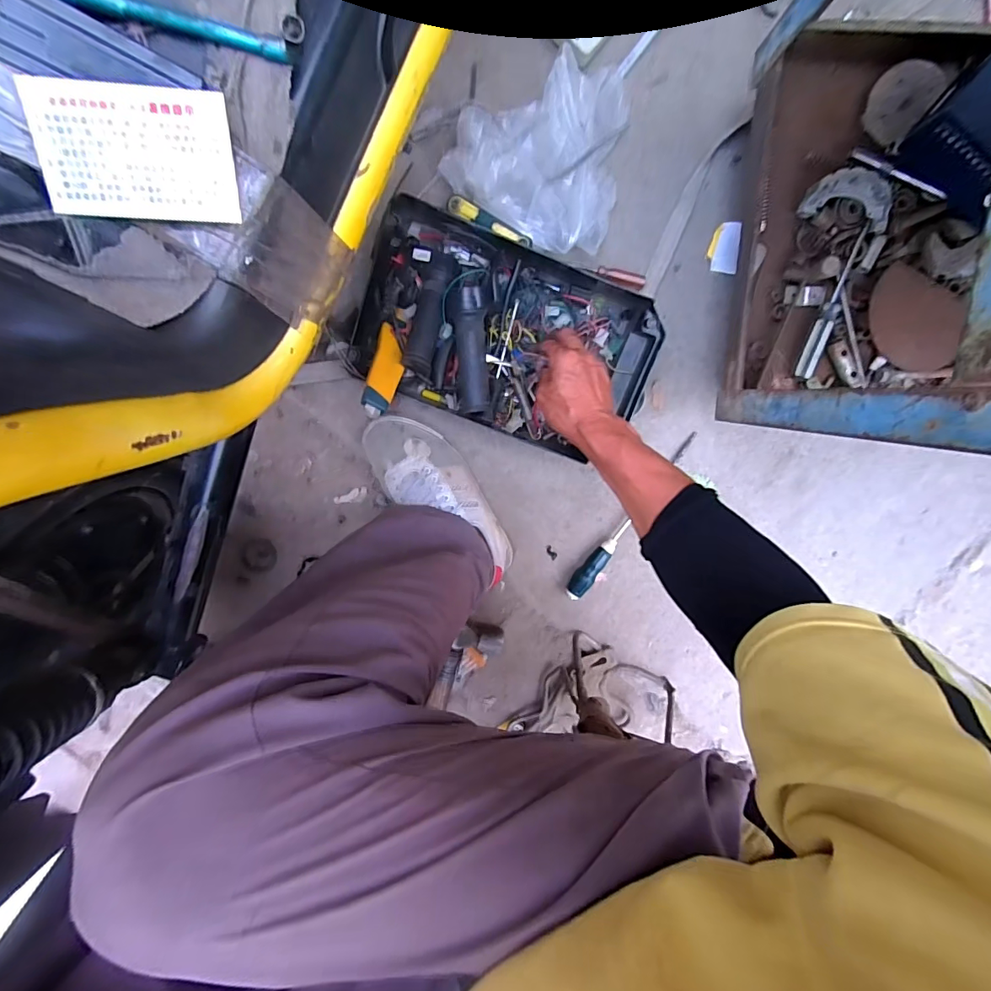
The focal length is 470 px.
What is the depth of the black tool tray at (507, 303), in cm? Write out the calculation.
Edges: (363, 296), (643, 397)
Actual size ≈ 37.0 cm
Apparent size = sqrt((643 - 363)^2 + (397 - 296)^2) = 298 px
Distance from the camera = focal length * actual size / apparent size = 470 * 37.0 / 298 = 58.4 cm
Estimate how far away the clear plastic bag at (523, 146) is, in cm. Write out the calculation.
Edges: (611, 70), (523, 235)
Actual size ≈ 21.9 cm
Apparent size = sqrt((611 - 523)^2 + (235 - 70)^2) = 187 px
Distance from the camera = focal length * actual size / apparent size = 470 * 21.9 / 187 = 55.0 cm
